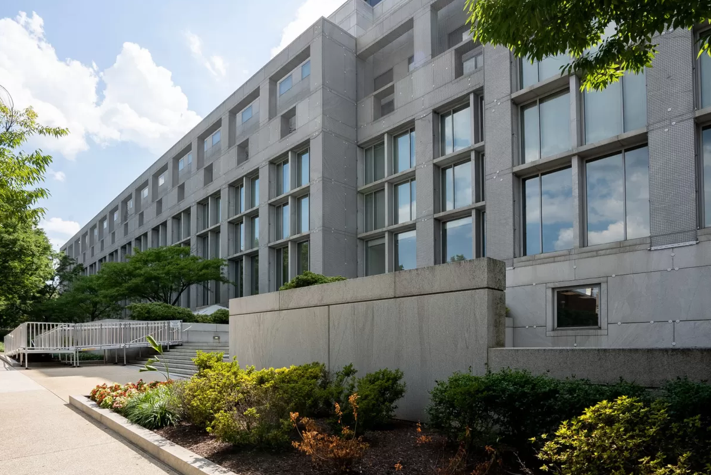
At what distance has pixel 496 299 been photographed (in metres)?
7.92

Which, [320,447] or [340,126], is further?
[340,126]

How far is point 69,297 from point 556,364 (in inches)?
1797

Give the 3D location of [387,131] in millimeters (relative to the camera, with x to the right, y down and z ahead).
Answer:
(1572, -5210, 27299)

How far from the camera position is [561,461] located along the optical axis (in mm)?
4733

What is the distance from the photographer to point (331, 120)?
2840 centimetres

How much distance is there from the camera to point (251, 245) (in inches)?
1366

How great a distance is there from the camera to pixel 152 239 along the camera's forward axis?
5027 cm

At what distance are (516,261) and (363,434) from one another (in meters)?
13.3

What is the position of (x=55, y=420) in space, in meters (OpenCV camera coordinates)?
(-5.50, 3.36, 9.98)

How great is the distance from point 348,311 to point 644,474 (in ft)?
22.4

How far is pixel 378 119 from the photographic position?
91.6ft

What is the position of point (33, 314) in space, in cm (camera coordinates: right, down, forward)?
(-2753, 659, 4632)

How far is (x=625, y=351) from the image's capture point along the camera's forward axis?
20.8ft

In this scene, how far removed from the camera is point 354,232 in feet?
95.0

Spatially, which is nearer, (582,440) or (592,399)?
(582,440)

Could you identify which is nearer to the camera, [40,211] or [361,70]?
[40,211]

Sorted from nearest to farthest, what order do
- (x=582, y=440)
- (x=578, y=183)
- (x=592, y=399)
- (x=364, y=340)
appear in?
(x=582, y=440) → (x=592, y=399) → (x=364, y=340) → (x=578, y=183)

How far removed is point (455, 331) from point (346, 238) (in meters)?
20.4

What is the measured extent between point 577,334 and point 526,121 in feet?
25.4

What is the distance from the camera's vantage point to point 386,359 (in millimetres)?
9327

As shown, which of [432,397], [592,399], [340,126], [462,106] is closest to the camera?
[592,399]

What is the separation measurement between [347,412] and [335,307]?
3038mm
